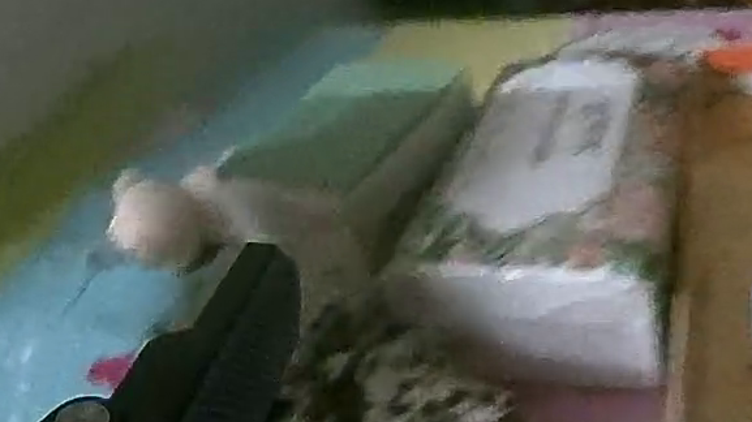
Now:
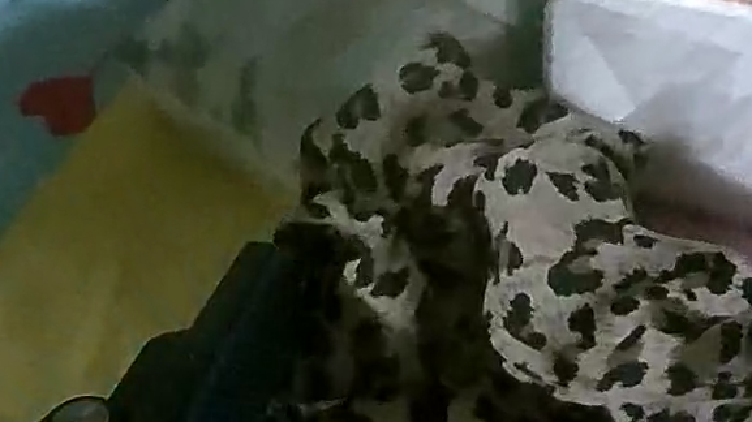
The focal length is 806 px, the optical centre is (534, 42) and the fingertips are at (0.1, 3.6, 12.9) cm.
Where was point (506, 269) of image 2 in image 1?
[367, 409]
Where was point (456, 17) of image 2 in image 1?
[341, 290]
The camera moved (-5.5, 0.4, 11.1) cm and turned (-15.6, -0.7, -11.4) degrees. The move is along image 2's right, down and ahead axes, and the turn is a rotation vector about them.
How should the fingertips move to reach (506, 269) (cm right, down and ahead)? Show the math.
In image 1: (367, 409)
Lens distortion: too large to triangulate
Estimated depth: about 11.0 cm
Right of the camera = (x - centre x) * depth / focal length = (506 - 534) * 11.0 / 806 = -0.4 cm
Down from the camera = (y - centre y) * depth / focal length = (269 - 42) * 11.0 / 806 = 3.1 cm
Offset = (right, down, depth) - fingertips = (-0.4, 3.1, 11.0) - (0.1, 3.6, 12.9) = (-0.5, -0.5, -1.9) cm
If I closed now, would that point be between the fingertips? yes
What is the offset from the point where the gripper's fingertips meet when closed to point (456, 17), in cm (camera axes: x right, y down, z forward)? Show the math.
In image 1: (341, 290)
Lens distortion: too large to triangulate
Estimated depth: about 16.9 cm
Right of the camera = (x - centre x) * depth / focal length = (456 - 534) * 16.9 / 806 = -1.6 cm
Down from the camera = (y - centre y) * depth / focal length = (17 - 42) * 16.9 / 806 = -0.5 cm
Offset = (right, down, depth) - fingertips = (-1.6, -0.5, 16.9) - (0.1, 3.6, 12.9) = (-1.7, -4.1, 4.0) cm
If I closed now, would that point be between the fingertips? no
